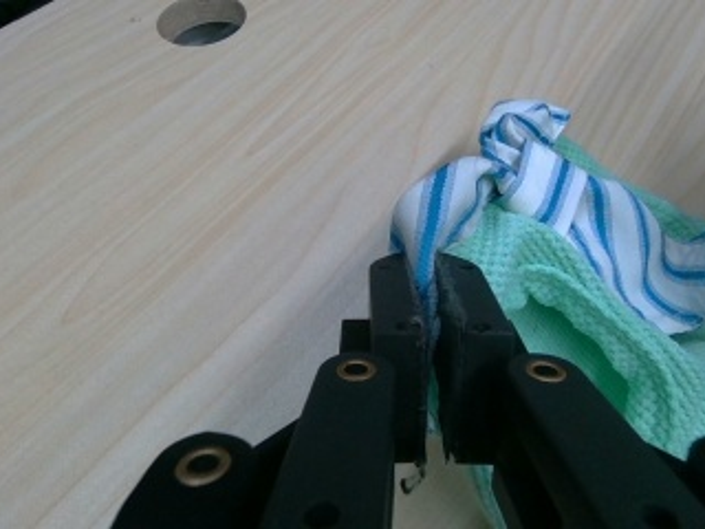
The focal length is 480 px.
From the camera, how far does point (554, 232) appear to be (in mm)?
151

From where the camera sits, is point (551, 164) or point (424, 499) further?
point (551, 164)

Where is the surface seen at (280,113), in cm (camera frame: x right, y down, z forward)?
(-3.4, -7.3, 23.1)

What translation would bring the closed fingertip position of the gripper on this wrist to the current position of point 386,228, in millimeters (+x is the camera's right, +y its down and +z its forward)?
(-2, -21, 83)

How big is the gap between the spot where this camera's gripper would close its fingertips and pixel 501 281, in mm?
45

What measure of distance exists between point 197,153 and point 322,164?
0.058 m

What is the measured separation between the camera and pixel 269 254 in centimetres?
19.0

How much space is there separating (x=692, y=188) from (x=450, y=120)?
0.111 meters

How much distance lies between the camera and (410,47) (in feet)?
0.829

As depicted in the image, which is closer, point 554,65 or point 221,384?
point 221,384

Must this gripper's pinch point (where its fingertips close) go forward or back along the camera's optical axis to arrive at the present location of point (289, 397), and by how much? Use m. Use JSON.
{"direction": "forward", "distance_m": 0.049}

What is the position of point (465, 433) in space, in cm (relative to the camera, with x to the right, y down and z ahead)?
(1.9, 2.8, 7.8)

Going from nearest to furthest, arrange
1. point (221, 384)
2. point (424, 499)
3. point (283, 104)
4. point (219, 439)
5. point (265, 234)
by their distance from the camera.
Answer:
point (219, 439), point (424, 499), point (221, 384), point (265, 234), point (283, 104)

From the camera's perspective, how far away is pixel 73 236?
0.198m

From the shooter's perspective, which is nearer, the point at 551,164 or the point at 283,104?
the point at 551,164

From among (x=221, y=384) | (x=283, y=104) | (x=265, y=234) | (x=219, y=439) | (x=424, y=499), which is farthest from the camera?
(x=283, y=104)

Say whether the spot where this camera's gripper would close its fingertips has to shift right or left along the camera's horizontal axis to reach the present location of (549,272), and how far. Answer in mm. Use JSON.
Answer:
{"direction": "right", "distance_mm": 43}

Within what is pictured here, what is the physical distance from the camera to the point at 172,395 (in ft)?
0.535

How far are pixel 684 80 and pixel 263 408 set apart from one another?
0.256 m

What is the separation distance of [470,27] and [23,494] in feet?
0.930

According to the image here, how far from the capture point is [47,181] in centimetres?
21.4

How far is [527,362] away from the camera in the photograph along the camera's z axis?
71 millimetres

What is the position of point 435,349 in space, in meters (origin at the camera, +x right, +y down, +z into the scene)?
(0.016, 0.017, 0.093)

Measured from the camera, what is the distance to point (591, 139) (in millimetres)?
215

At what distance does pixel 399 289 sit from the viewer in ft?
0.299

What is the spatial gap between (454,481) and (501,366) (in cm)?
8.8

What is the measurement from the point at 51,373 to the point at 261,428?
77mm
